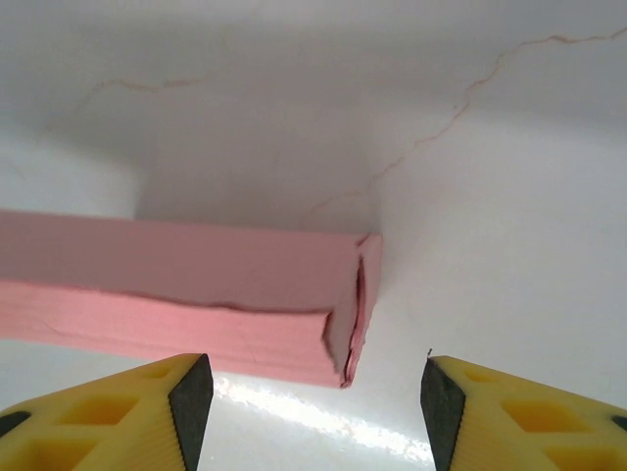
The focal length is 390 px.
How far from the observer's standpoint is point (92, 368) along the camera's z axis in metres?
0.259

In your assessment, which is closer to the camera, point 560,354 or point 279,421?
point 560,354

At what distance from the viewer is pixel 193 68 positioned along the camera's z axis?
0.742 ft

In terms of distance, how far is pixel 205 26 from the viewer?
0.222 metres

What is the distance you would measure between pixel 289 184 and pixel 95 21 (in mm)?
162

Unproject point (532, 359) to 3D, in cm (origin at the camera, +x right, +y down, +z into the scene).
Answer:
(11.6, 6.5, 20.0)

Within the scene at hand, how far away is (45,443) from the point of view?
5.7 cm

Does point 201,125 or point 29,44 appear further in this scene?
point 29,44

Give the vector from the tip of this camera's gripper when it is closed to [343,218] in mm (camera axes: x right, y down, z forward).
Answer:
(16, -43, 121)

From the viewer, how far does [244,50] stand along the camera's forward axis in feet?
0.718

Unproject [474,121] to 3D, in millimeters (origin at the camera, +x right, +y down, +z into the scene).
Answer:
(84, -59, 196)

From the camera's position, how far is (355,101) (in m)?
0.208

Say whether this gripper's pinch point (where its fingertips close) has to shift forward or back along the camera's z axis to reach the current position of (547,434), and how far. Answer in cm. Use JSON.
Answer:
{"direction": "back", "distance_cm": 3.6}

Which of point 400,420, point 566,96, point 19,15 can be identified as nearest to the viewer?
point 566,96

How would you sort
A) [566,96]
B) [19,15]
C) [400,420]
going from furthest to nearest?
[19,15] → [400,420] → [566,96]

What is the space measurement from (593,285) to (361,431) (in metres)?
0.147

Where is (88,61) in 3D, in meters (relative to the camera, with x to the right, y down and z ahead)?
(-0.141, -0.110, 0.241)

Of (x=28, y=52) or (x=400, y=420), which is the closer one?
(x=400, y=420)

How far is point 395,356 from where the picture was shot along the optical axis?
0.706ft

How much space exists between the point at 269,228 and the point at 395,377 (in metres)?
0.111

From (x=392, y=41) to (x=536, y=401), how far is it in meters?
0.187

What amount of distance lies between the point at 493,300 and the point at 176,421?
17.7cm

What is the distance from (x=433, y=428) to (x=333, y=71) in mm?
181

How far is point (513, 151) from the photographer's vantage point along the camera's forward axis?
193 millimetres

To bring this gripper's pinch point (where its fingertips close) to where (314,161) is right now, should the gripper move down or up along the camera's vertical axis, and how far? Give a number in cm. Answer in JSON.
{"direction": "up", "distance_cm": 7.5}

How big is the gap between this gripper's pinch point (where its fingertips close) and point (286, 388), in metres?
0.149

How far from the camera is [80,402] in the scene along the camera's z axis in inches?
2.67
